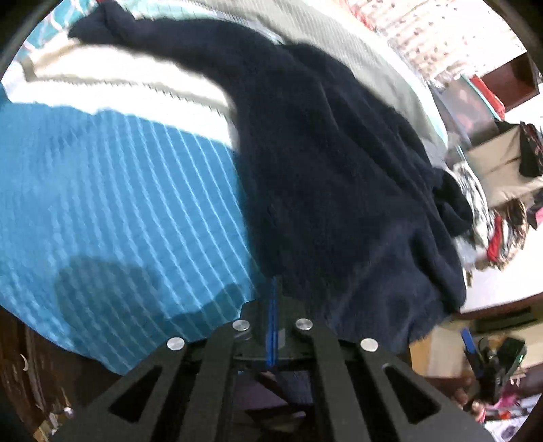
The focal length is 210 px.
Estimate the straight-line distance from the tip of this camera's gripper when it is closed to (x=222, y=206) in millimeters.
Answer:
77

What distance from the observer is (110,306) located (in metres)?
0.105

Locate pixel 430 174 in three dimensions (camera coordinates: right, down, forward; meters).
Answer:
(0.328, -0.115, 0.326)

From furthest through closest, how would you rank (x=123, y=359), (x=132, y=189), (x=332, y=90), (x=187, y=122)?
(x=332, y=90) → (x=187, y=122) → (x=132, y=189) → (x=123, y=359)

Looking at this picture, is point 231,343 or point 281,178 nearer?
point 231,343

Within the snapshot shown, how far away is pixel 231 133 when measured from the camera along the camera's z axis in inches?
7.70

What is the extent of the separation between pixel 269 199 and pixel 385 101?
613 mm

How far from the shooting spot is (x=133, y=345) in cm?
10.6

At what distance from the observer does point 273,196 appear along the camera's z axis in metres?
0.181

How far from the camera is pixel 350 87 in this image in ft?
0.823

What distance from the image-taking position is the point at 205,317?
0.136 m

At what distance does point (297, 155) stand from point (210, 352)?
187mm

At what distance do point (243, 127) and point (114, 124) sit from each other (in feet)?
0.437

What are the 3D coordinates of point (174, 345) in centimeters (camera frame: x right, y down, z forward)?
(-3.7, 4.4, 6.5)

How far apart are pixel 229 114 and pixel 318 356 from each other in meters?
0.231

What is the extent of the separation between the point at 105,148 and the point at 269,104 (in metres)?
0.174

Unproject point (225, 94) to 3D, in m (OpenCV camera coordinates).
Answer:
(-0.055, -0.165, 0.208)

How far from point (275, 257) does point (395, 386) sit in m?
0.132

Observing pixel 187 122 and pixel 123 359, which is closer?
pixel 123 359

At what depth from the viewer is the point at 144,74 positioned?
16.7 cm

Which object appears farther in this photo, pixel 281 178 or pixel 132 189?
pixel 281 178

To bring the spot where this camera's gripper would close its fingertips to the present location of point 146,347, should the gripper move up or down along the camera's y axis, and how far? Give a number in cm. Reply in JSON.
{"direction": "down", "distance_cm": 4.8}

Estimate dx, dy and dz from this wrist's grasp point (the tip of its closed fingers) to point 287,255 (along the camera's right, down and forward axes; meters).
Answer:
(0.013, -0.014, 0.041)

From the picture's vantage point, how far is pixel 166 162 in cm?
15.4

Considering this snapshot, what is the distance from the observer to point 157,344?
115 millimetres

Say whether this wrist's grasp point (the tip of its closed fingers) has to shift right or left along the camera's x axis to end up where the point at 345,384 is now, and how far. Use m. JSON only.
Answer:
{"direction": "right", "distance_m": 0.022}

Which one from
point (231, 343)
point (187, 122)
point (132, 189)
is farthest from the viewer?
point (187, 122)
